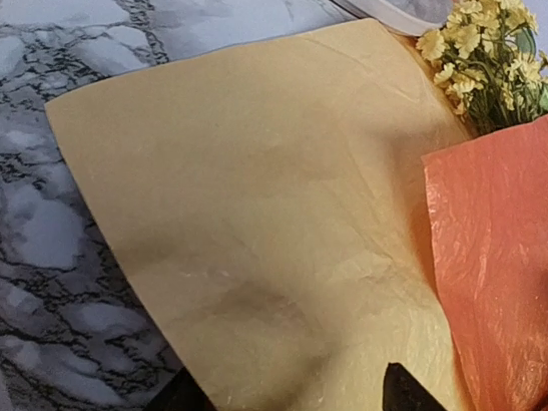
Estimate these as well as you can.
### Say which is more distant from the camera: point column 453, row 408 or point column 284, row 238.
Point column 453, row 408

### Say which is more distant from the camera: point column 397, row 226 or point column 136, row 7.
Point column 397, row 226

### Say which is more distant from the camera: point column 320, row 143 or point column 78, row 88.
Point column 320, row 143

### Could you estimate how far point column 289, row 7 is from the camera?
Around 0.166 meters

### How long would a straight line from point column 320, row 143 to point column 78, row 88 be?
Around 0.100 meters

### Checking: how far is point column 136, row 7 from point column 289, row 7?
Around 0.085 meters

